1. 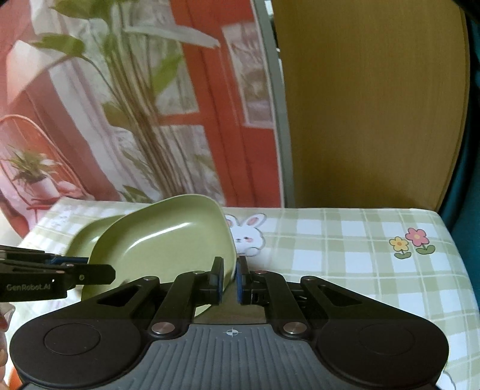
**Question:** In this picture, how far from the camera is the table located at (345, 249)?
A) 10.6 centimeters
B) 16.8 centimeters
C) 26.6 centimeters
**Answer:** C)

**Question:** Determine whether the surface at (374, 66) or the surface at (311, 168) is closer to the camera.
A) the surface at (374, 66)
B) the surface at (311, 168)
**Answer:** A)

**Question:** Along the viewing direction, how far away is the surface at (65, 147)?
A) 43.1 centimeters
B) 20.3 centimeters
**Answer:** A)

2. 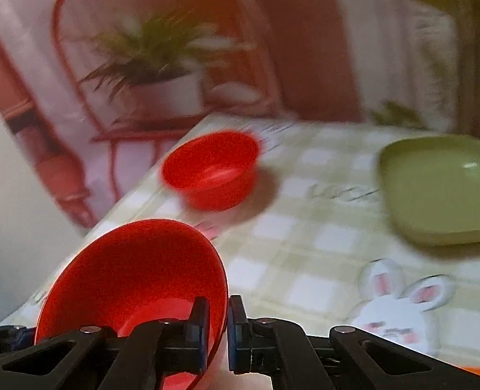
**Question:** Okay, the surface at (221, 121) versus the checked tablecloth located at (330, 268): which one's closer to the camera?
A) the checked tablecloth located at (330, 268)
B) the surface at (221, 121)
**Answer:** A)

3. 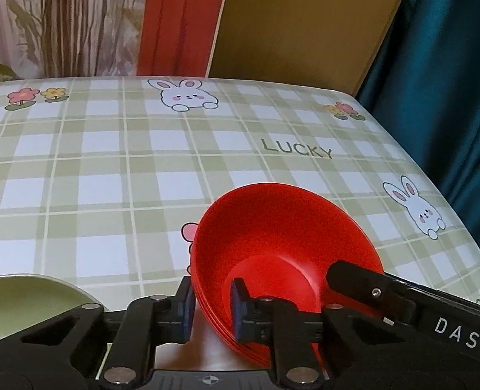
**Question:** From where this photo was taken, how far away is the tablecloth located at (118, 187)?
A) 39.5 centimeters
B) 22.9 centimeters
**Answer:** B)

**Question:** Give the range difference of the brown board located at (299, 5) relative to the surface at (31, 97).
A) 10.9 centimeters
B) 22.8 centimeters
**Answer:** A)

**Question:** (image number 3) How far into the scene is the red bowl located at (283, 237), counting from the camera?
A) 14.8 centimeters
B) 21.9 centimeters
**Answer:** B)

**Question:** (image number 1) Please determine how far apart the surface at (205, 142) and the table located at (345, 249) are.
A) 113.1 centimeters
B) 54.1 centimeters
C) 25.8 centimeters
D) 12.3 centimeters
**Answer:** C)

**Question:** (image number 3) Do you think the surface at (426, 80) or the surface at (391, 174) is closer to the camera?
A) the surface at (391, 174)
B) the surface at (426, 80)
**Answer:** A)

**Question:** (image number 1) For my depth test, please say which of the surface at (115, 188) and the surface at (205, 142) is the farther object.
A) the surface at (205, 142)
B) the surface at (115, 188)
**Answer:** B)

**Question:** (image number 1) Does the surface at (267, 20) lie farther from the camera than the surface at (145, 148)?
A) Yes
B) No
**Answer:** B)

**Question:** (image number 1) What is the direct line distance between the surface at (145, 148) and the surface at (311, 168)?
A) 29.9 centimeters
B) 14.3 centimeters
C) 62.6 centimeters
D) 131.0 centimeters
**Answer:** A)

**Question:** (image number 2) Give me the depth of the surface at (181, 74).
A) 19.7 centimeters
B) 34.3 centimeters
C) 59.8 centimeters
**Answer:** C)

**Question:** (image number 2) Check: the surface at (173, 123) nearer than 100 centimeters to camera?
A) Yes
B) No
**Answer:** A)

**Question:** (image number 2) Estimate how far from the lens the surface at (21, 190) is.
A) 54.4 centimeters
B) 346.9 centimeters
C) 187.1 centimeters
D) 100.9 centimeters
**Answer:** D)

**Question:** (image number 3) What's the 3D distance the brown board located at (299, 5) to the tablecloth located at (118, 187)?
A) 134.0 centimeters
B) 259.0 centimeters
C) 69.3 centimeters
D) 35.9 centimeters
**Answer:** D)

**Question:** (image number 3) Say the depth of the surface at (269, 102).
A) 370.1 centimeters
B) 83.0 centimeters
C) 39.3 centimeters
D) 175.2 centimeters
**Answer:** C)

